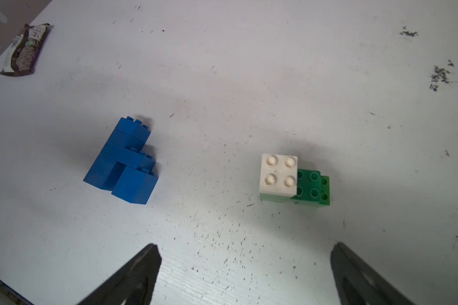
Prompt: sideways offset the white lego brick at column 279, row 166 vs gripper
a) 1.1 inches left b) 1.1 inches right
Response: b

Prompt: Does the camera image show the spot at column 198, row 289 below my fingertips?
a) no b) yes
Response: b

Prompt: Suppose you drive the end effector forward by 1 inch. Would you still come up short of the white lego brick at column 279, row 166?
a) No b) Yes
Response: b

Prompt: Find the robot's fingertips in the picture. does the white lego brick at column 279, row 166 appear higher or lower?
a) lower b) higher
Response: b

